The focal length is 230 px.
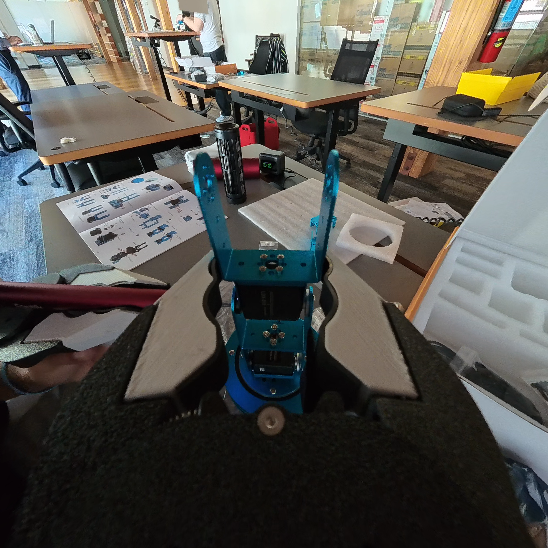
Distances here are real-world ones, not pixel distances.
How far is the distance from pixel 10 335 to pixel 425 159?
2881 millimetres

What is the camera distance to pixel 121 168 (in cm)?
147.5

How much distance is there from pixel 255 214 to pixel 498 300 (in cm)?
48.7

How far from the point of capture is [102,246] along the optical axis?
1.693ft

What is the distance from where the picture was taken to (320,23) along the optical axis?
3.91m

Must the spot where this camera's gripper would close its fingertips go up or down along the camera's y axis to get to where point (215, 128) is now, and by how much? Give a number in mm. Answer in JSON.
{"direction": "up", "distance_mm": 309}

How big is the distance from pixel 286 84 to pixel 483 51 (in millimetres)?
1473

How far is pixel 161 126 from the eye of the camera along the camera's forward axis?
3.748 ft

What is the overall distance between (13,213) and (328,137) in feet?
9.22

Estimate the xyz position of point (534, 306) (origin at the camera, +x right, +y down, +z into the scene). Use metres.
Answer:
(0.351, 0.044, 0.310)

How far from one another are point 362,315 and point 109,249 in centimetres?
58.6

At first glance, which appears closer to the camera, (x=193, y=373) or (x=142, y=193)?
(x=193, y=373)

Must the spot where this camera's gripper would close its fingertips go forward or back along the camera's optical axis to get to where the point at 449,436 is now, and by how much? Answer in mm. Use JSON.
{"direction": "back", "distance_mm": 100}

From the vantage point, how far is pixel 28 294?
17.7 cm

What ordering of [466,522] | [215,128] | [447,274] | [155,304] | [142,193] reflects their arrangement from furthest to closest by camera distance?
[142,193] → [215,128] → [447,274] → [155,304] → [466,522]

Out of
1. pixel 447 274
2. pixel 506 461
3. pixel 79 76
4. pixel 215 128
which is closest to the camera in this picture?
pixel 506 461

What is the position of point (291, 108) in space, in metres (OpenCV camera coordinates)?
(0.124, -1.147, 1.597)

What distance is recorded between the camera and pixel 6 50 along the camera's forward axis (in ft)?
7.75

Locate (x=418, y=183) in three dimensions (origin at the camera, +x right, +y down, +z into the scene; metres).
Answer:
(1.438, -0.902, 2.282)

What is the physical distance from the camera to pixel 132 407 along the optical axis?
5.8cm

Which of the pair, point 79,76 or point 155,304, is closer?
point 155,304

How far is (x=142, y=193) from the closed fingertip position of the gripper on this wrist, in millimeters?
662

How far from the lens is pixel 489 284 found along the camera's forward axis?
33.6 centimetres

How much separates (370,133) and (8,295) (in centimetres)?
412.3

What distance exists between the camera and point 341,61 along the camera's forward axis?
2169 millimetres

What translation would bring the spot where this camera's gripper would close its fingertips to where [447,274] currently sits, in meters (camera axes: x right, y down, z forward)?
(0.266, 0.017, 0.198)

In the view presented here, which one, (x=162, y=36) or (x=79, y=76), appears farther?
(x=79, y=76)
